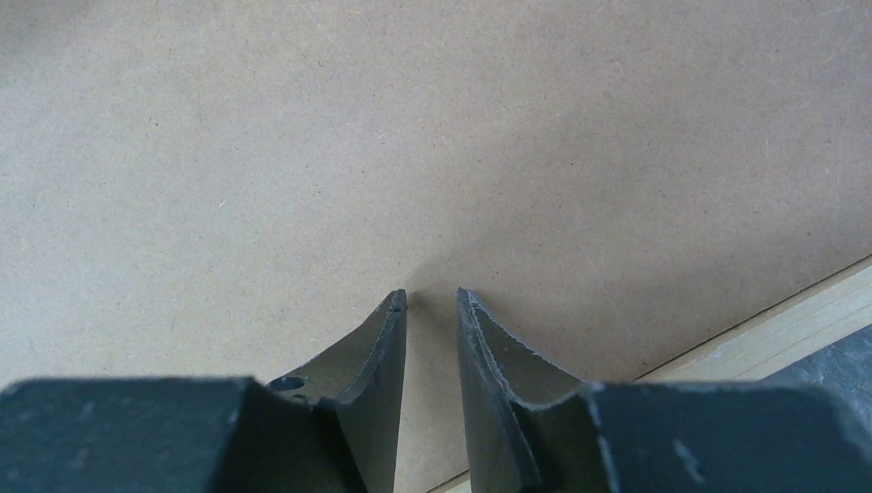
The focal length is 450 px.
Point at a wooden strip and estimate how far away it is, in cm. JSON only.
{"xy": [825, 313], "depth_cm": 13.6}
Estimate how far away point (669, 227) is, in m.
0.145
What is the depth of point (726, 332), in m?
0.144
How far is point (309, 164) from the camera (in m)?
0.160
